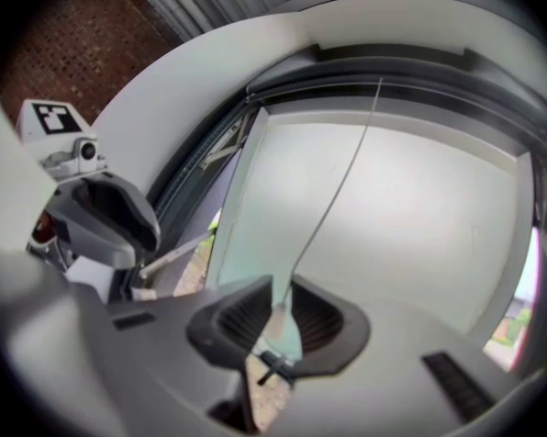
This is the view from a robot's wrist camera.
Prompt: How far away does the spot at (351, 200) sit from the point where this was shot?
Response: 10.7 in.

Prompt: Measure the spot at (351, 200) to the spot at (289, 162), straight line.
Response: 8.0 in.

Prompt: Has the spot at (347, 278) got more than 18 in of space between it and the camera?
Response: No.

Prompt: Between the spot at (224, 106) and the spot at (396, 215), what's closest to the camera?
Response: The spot at (396, 215).

